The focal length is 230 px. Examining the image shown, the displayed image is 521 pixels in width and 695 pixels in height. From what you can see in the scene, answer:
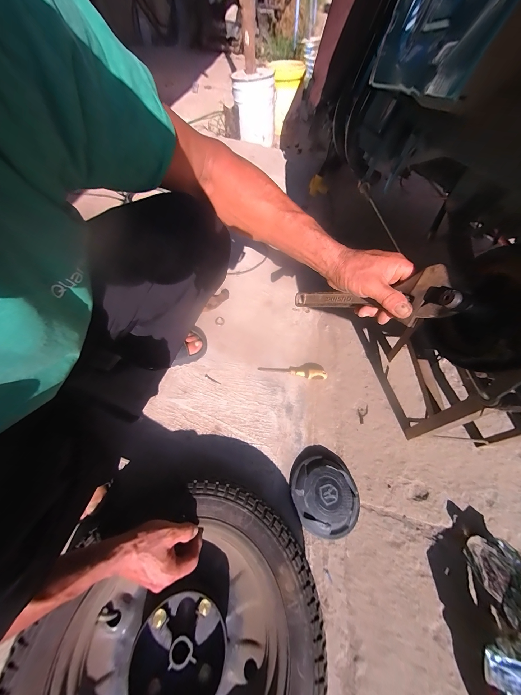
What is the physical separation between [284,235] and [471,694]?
2.761 ft

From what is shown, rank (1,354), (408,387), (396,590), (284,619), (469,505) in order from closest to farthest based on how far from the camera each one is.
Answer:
1. (1,354)
2. (284,619)
3. (396,590)
4. (469,505)
5. (408,387)

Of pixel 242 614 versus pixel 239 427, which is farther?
pixel 239 427

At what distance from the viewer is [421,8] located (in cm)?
34.6

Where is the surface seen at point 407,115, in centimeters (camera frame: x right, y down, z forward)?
(32.8, -51.6, 50.7)

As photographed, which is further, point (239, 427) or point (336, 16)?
point (336, 16)

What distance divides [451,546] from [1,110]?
897 millimetres

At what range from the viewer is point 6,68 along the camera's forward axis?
0.141 metres

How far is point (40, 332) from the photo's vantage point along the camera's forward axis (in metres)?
0.223

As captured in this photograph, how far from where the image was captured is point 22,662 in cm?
35.6

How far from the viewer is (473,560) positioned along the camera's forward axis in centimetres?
47.2

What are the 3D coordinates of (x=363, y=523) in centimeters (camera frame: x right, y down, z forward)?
(24.1, 41.2, 53.4)

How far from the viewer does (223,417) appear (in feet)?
1.930

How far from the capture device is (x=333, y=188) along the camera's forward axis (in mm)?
1576

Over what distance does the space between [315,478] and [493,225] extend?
628 millimetres

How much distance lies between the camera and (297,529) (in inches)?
19.56

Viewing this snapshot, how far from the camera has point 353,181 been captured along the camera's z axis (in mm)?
1445

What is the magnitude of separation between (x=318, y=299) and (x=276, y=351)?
31.3cm

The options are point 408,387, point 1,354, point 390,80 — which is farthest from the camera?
point 408,387

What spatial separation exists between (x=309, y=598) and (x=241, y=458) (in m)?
0.262

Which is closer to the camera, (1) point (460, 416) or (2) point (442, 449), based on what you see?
(1) point (460, 416)

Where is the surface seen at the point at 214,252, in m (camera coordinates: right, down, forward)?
(-0.061, -0.127, 0.304)

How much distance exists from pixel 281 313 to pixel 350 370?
30.4 centimetres
